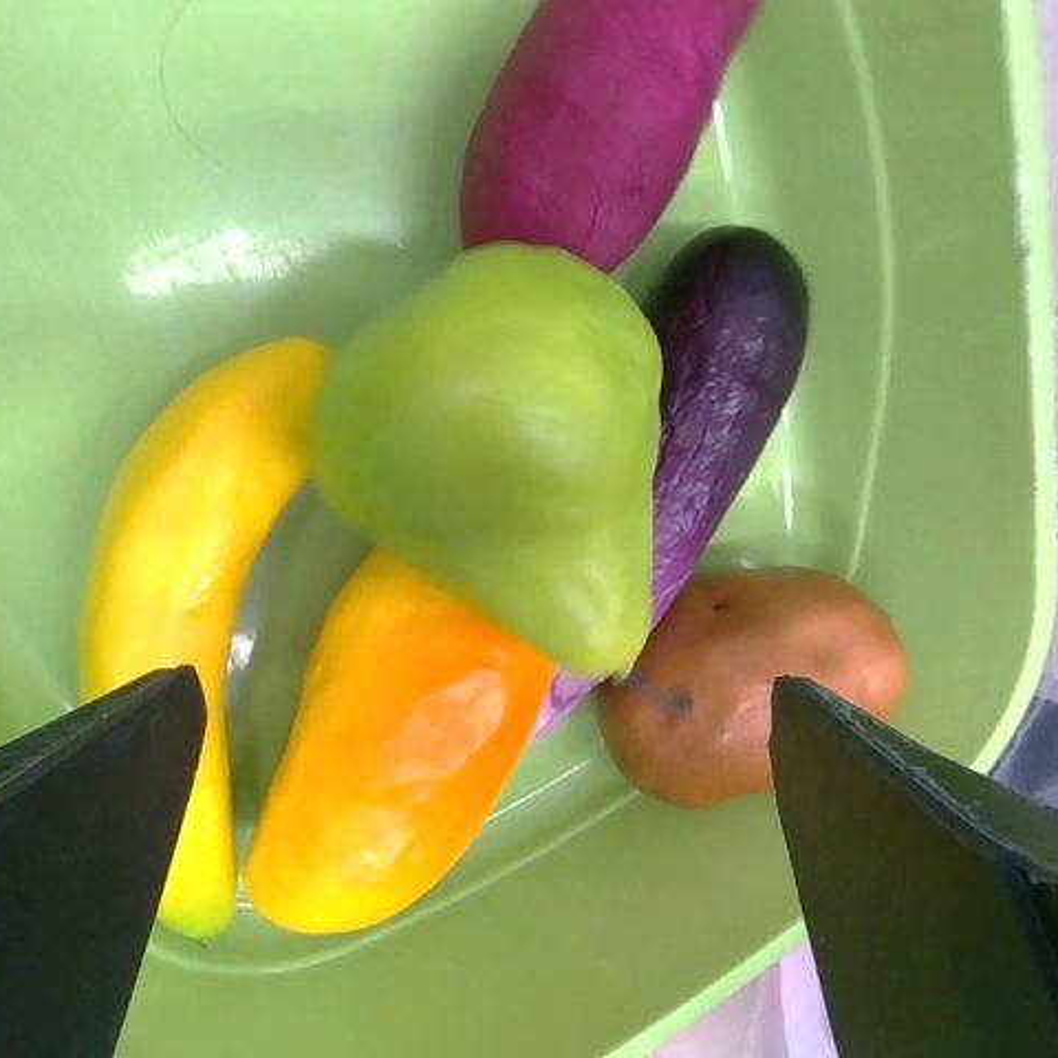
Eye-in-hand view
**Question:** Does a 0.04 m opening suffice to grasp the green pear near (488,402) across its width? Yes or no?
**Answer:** no

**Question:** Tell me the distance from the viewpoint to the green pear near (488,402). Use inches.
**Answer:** 6.7 in

